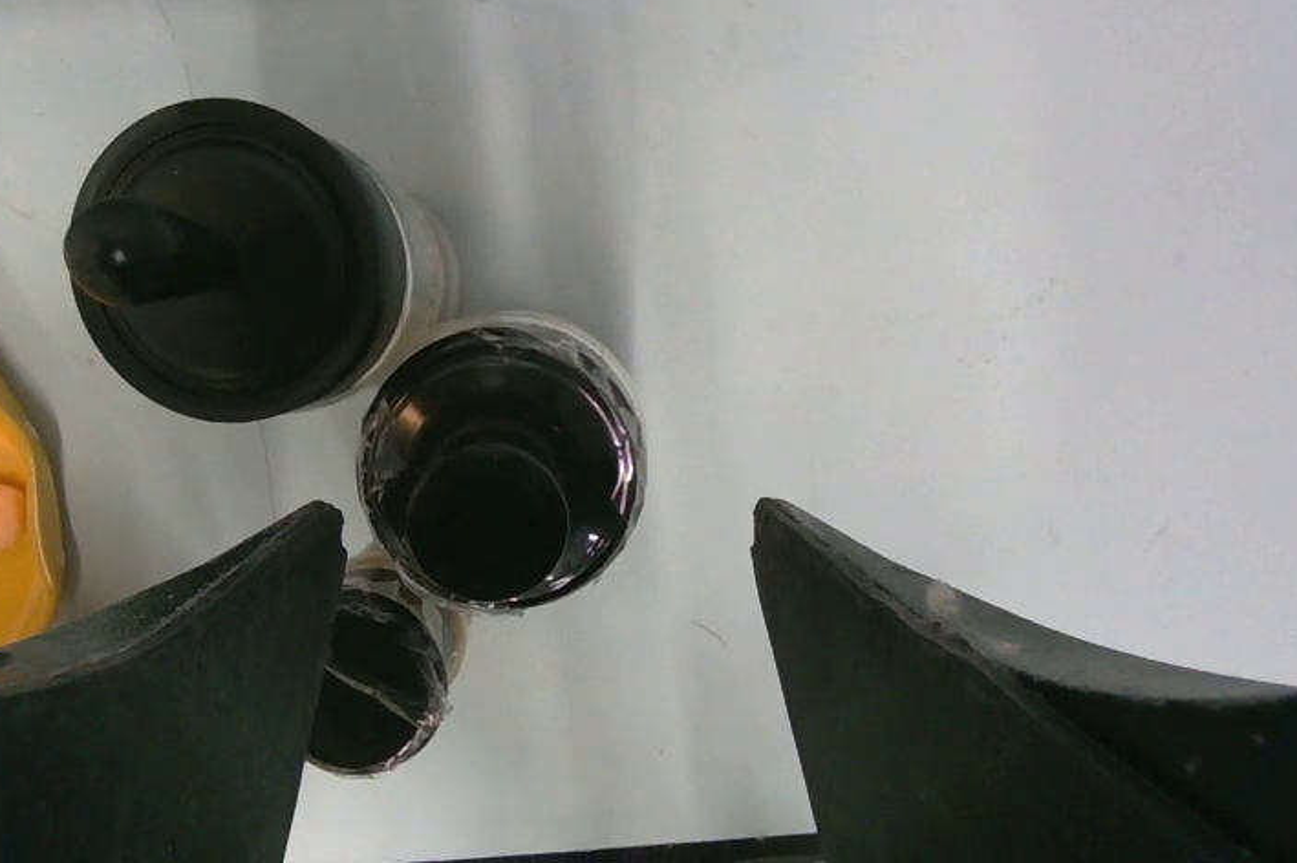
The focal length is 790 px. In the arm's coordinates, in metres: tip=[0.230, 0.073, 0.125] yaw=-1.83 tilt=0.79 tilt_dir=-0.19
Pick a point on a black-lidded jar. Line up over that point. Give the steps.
Black-lidded jar: pixel (500, 465)
Spot straight below the gripper: (547, 517)
Offset right in the picture ≈ -0.006 m
Offset up in the picture ≈ 0.014 m
Picture right, in the arm's axes = (cos(yaw), sin(yaw)) = (cos(-1.83), sin(-1.83)) = (-0.256, -0.967)
Picture up, in the arm's axes = (-sin(yaw), cos(yaw)) = (0.967, -0.256)
Move = offset right · picture right + offset up · picture up = -0.006 · (-0.256, -0.967) + 0.014 · (0.967, -0.256) = (0.015, 0.002) m
Target = tip + move = (0.230, 0.073) + (0.015, 0.002) = (0.245, 0.075) m
Length of the move = √(0.015² + 0.002²) = 0.015 m
Lined up already (within 0.02 m)? 0.015 < 0.02, so yes
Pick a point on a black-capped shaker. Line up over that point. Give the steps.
Black-capped shaker: pixel (235, 260)
Spot straight below the gripper: (547, 517)
Offset right in the picture ≈ -0.056 m
Offset up in the picture ≈ 0.048 m
Picture right, in the arm's axes = (cos(yaw), sin(yaw)) = (cos(-1.83), sin(-1.83)) = (-0.256, -0.967)
Picture up, in the arm's axes = (-sin(yaw), cos(yaw)) = (0.967, -0.256)
Move = offset right · picture right + offset up · picture up = -0.056 · (-0.256, -0.967) + 0.048 · (0.967, -0.256) = (0.061, 0.042) m
Target = tip + move = (0.230, 0.073) + (0.061, 0.042) = (0.291, 0.115) m
Length of the move = √(0.061² + 0.042²) = 0.074 m
Lined up already (within 0.02 m)? 0.074 ≥ 0.02, so no
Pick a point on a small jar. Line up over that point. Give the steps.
Small jar: pixel (381, 681)
Spot straight below the gripper: (547, 517)
Offset right in the picture ≈ -0.035 m
Offset up in the picture ≈ -0.036 m
Picture right, in the arm's axes = (cos(yaw), sin(yaw)) = (cos(-1.83), sin(-1.83)) = (-0.256, -0.967)
Picture up, in the arm's axes = (-sin(yaw), cos(yaw)) = (0.967, -0.256)
Move = offset right · picture right + offset up · picture up = -0.035 · (-0.256, -0.967) + (-0.036) · (0.967, -0.256) = (-0.026, 0.043) m
Target = tip + move = (0.230, 0.073) + (-0.026, 0.043) = (0.204, 0.116) m
Length of the move = √((-0.026)² + 0.043²) = 0.050 m
Lined up already (within 0.02 m)? 0.050 ≥ 0.02, so no
